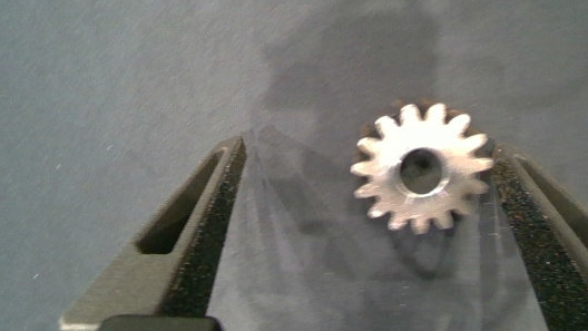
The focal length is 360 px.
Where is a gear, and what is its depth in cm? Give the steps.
Pixel: (430, 137)
Edges: (352, 171), (491, 166)
Size in the image = sqrt((491 - 352)^2 + (171 - 166)^2) = 139 px
True size: about 4.6 cm
Distance from the camera = focal length * true size / size in the image = 360 * 4.6 / 139 = 11.9 cm
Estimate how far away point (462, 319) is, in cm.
15.7
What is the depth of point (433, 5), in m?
0.125
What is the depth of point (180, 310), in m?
0.073
